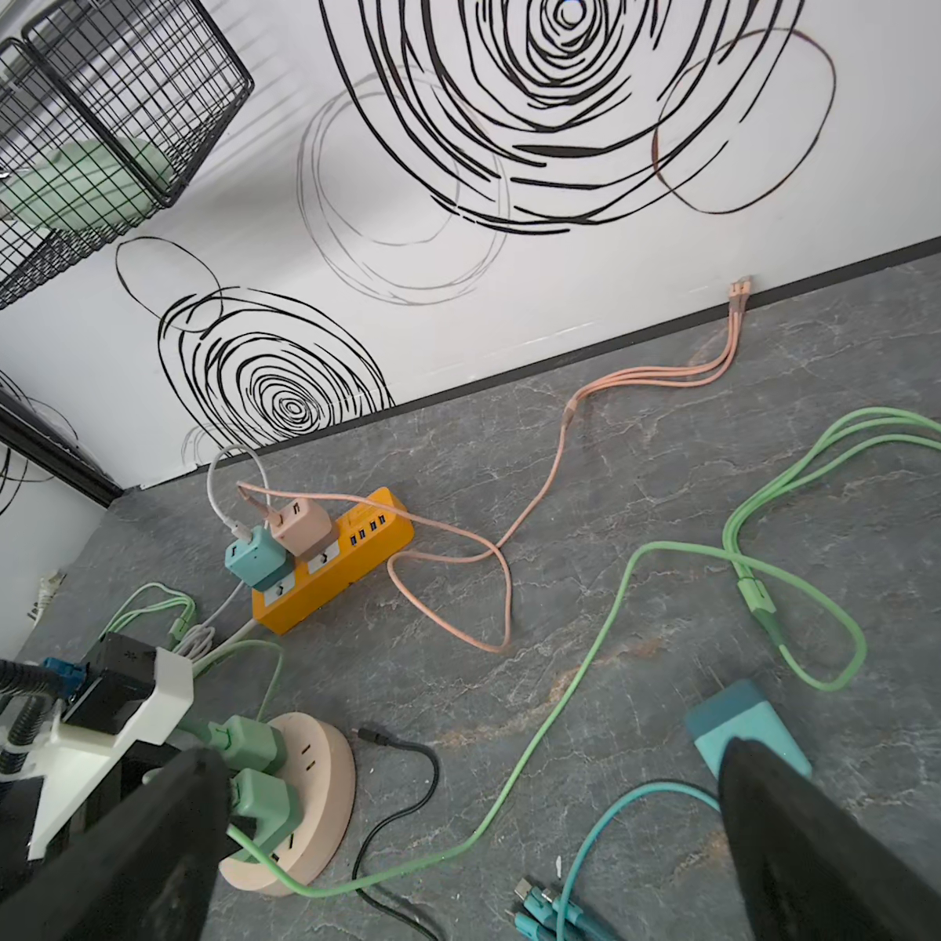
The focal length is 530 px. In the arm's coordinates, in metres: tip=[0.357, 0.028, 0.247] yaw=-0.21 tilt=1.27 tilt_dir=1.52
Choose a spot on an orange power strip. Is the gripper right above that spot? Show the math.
Orange power strip: at (334, 561)
Where the gripper would land: (691, 914)
Offset right in the picture ~ -0.235 m
Offset up in the picture ~ 0.239 m
Picture right, in the arm's axes = (cos(yaw), sin(yaw)) = (cos(-0.21), sin(-0.21)) = (0.978, -0.208)
Picture up, in the arm's axes = (-sin(yaw), cos(yaw)) = (0.208, 0.978)
Move = offset right * picture right + offset up * picture up = -0.235 * (0.978, -0.208) + 0.239 * (0.208, 0.978) = (-0.180, 0.283) m
New position = tip + move = (0.357, 0.028) + (-0.180, 0.283) = (0.177, 0.311) m
Length of the move = sqrt((-0.180)**2 + 0.283**2) = 0.335 m
Lined up (within 0.02 m)? 0.335 >= 0.02, so no
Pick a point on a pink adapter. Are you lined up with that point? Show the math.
Pink adapter: at (303, 526)
Where the gripper would land: (691, 914)
Offset right in the picture ~ -0.243 m
Offset up in the picture ~ 0.253 m
Picture right, in the arm's axes = (cos(yaw), sin(yaw)) = (cos(-0.21), sin(-0.21)) = (0.978, -0.208)
Picture up, in the arm's axes = (-sin(yaw), cos(yaw)) = (0.208, 0.978)
Move = offset right * picture right + offset up * picture up = -0.243 * (0.978, -0.208) + 0.253 * (0.208, 0.978) = (-0.185, 0.298) m
New position = tip + move = (0.357, 0.028) + (-0.185, 0.298) = (0.172, 0.326) m
Length of the move = sqrt((-0.185)**2 + 0.298**2) = 0.351 m
Lined up (within 0.02 m)? 0.351 >= 0.02, so no
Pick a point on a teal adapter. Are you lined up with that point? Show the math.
Teal adapter: at (254, 561)
Where the gripper would land: (691, 914)
Offset right in the picture ~ -0.295 m
Offset up in the picture ~ 0.237 m
Picture right, in the arm's axes = (cos(yaw), sin(yaw)) = (cos(-0.21), sin(-0.21)) = (0.978, -0.208)
Picture up, in the arm's axes = (-sin(yaw), cos(yaw)) = (0.208, 0.978)
Move = offset right * picture right + offset up * picture up = -0.295 * (0.978, -0.208) + 0.237 * (0.208, 0.978) = (-0.239, 0.293) m
New position = tip + move = (0.357, 0.028) + (-0.239, 0.293) = (0.118, 0.321) m
Length of the move = sqrt((-0.239)**2 + 0.293**2) = 0.378 m
Lined up (within 0.02 m)? 0.378 >= 0.02, so no
